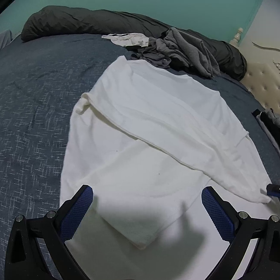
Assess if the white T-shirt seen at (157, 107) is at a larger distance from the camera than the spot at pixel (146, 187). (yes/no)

yes

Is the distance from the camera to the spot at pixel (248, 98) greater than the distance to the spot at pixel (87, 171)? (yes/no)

yes

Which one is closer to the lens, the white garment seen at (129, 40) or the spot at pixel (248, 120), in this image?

the spot at pixel (248, 120)

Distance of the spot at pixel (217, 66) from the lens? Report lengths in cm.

48.9 cm

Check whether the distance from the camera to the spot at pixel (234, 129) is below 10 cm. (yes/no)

no

